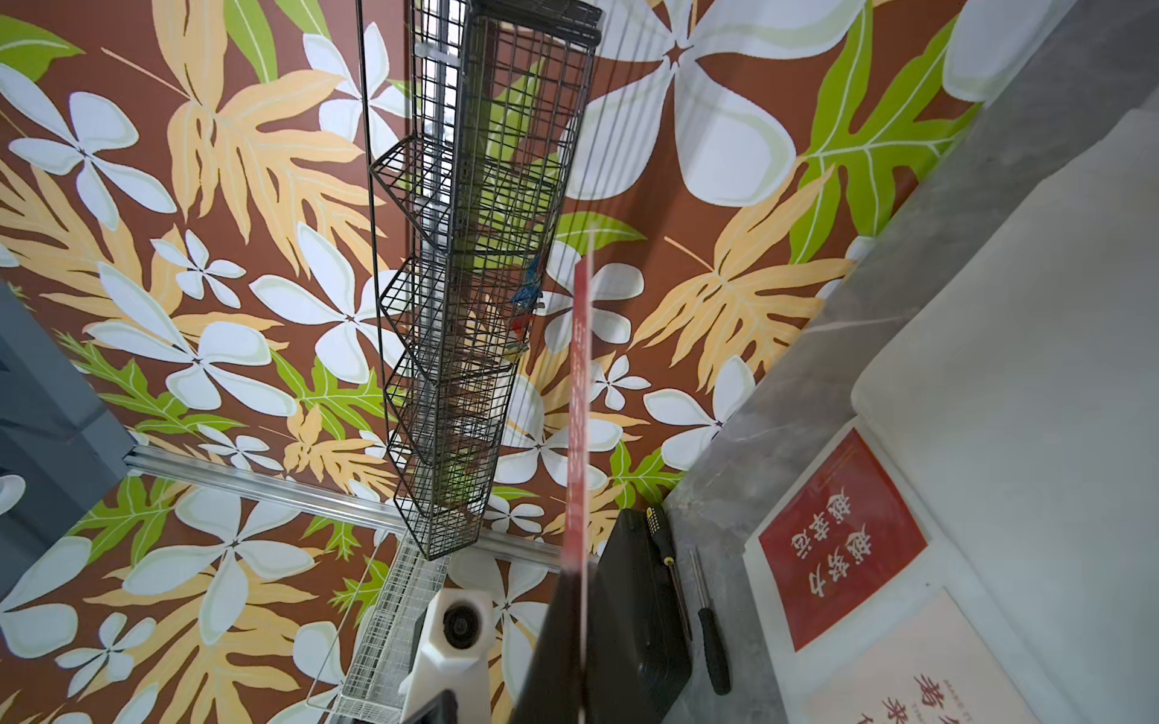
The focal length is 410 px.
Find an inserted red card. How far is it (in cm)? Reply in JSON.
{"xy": [844, 539], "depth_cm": 30.1}
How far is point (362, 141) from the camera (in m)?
0.37
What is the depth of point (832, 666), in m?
0.28
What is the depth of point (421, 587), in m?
0.63
